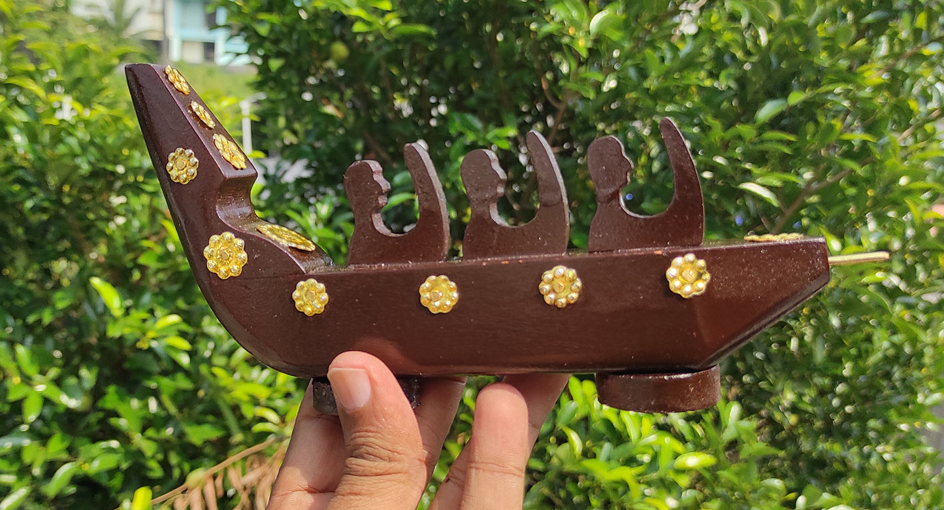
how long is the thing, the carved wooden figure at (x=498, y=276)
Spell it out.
seven inches
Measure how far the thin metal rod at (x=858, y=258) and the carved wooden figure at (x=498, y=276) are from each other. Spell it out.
four inches
